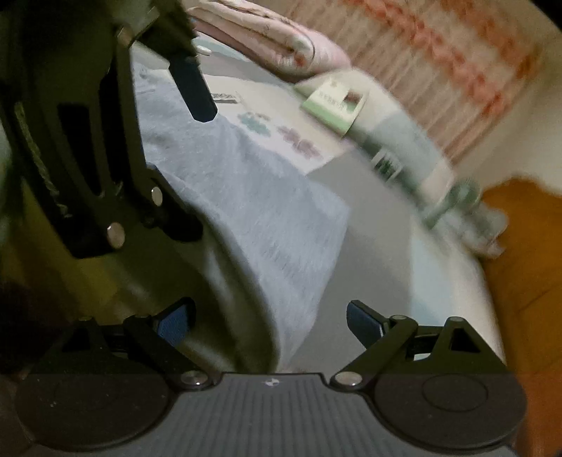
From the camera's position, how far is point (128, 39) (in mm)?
65

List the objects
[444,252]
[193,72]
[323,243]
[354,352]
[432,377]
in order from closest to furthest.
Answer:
[432,377] < [193,72] < [354,352] < [323,243] < [444,252]

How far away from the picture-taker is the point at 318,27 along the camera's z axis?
6.417 ft

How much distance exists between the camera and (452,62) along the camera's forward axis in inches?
62.53

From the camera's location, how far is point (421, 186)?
74.7 centimetres

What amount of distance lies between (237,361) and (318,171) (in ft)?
1.242

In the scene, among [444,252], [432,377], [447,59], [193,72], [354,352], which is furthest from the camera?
[447,59]

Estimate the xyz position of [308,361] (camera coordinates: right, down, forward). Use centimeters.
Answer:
(2.7, 9.2, 18.7)

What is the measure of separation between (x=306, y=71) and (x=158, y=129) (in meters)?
0.974

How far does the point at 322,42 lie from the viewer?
3.018ft

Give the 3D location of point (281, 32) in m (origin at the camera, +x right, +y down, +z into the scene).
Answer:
(0.032, -0.894, 0.857)

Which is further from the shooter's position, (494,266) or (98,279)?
(494,266)

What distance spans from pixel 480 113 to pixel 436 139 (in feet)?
1.876

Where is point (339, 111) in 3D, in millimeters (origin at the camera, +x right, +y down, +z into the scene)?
(210, -423, 762)

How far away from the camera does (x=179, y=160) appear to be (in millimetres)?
213

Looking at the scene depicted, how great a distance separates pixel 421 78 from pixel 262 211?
101.27 inches

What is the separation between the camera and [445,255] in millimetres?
636

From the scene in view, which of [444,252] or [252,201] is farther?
[444,252]

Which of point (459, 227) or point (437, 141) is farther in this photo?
point (437, 141)

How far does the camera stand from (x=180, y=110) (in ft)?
0.802

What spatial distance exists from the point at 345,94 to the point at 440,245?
1.957ft

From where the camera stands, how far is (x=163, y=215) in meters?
0.097

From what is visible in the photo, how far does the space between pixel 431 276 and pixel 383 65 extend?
7.782ft
